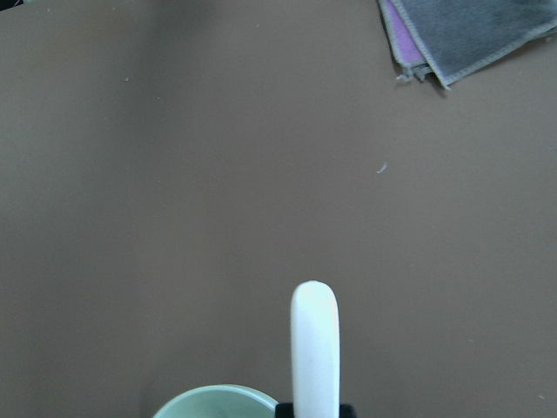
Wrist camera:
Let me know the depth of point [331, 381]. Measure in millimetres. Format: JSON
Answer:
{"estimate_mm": 133}
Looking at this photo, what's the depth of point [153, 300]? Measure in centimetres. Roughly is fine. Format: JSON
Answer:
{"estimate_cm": 35}
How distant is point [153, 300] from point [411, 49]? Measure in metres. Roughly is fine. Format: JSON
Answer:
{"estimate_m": 0.30}
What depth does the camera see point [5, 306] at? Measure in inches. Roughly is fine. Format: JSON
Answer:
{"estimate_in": 15}
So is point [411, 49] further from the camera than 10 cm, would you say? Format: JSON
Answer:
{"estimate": true}
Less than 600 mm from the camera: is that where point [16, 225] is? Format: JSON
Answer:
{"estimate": true}
